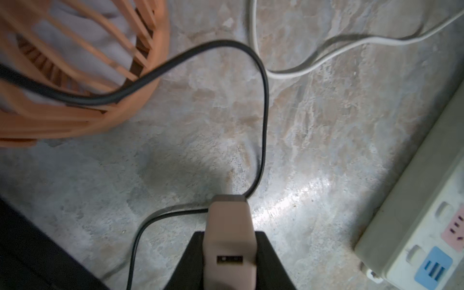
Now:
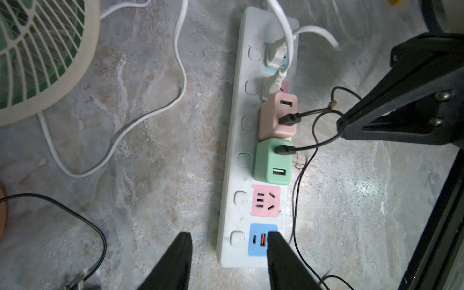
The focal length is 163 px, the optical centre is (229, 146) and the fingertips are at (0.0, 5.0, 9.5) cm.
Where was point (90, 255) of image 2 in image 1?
[231, 185]
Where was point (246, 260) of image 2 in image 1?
[409, 284]
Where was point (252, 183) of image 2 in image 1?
[461, 201]
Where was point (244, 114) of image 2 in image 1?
out of view
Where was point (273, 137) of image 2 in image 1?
out of view
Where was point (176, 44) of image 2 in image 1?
out of view
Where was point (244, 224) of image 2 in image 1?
[428, 243]
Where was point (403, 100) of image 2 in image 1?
out of view
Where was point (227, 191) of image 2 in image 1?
[435, 197]
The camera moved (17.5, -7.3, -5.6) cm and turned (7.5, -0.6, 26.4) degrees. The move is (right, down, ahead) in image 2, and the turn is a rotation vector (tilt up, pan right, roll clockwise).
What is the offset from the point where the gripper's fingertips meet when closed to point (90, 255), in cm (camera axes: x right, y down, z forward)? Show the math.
Same point in image 1: (231, 185)
Lens distortion: small
With the camera's turn undone = (231, 185) rotated by (-7.5, 0.6, -26.4) degrees = (256, 202)
Parallax in x = 256 - 90 = 166 px
Pixels from centre = 256 - 229 = 27 px
Depth = (focal length * move right - pixels from centre * move ahead) / parallax = (163 * 17.5 - 27 * (-5.6)) / 166 = (2852.5 - (-151.2)) / 166 = 3003.7 / 166 = 18.1 cm
Right of the camera ≈ -15.5 cm
Down from the camera ≈ 11.5 cm
From the fingertips = (right, down, depth) - fingertips = (-15.5, 11.5, 18.1) - (0.0, 5.0, 9.5) = (-15.5, 6.5, 8.6) cm
If I closed now, would that point be between the fingertips? no
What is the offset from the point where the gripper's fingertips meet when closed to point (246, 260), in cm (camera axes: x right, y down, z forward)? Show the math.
Same point in image 1: (409, 284)
Lens distortion: small
With the camera's turn undone = (409, 284) rotated by (-7.5, 0.6, -26.4) degrees = (482, 215)
Parallax in x = 482 - 246 = 236 px
Pixels from centre = 482 - 229 = 253 px
Depth = (focal length * move right - pixels from centre * move ahead) / parallax = (163 * 17.5 - 253 * (-5.6)) / 236 = (2852.5 - (-1416.8)) / 236 = 4269.3 / 236 = 18.1 cm
Right of the camera ≈ 1.9 cm
Down from the camera ≈ 11.9 cm
From the fingertips = (right, down, depth) - fingertips = (1.9, 11.9, 18.1) - (0.0, 5.0, 9.5) = (1.9, 6.9, 8.6) cm
If I closed now, would that point be between the fingertips? no
